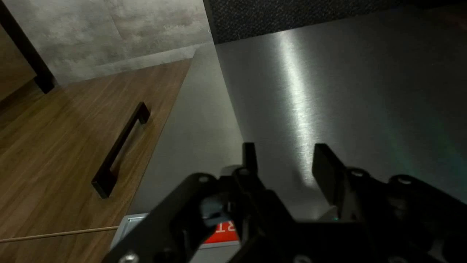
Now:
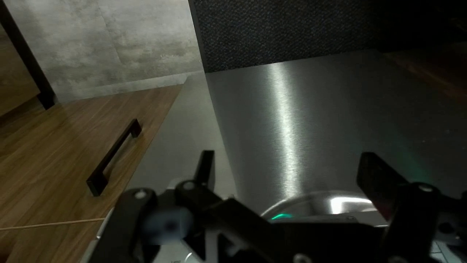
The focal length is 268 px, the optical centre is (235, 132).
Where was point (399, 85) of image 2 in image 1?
[455, 48]
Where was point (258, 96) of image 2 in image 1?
[281, 70]
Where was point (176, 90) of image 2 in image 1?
[185, 66]
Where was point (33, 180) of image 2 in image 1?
[34, 179]
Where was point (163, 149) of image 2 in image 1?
[177, 138]
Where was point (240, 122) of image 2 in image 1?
[264, 102]
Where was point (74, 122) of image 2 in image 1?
[75, 107]
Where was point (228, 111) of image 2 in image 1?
[248, 89]
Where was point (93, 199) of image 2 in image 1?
[101, 202]
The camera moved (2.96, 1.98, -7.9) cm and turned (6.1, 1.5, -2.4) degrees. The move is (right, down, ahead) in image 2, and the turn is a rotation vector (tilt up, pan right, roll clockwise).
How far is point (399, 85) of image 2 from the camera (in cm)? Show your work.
Same point in image 1: (455, 48)
Lens distortion: small
With the camera's turn undone = (455, 48) rotated by (-6.1, -1.5, 2.4) degrees = (441, 88)
Disparity in x = 441 - 399 = 42 px
Pixels from centre = 441 - 235 = 206 px
Depth = (focal length × move right - pixels from centre × move ahead) / disparity = (268 × 2.96 - 206 × (-7.9)) / 42 = (793.28 - (-1627.4)) / 42 = 2420.68 / 42 = 57.6 cm
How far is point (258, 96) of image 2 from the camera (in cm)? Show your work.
Same point in image 1: (281, 70)
Lens distortion: small
With the camera's turn undone = (281, 70) rotated by (-6.1, -1.5, 2.4) degrees = (275, 101)
Disparity in x = 275 - 258 = 17 px
Pixels from centre = 275 - 235 = 40 px
Depth = (focal length × move right - pixels from centre × move ahead) / disparity = (268 × 2.96 - 40 × (-7.9)) / 17 = (793.28 - (-316)) / 17 = 1109.28 / 17 = 65.3 cm
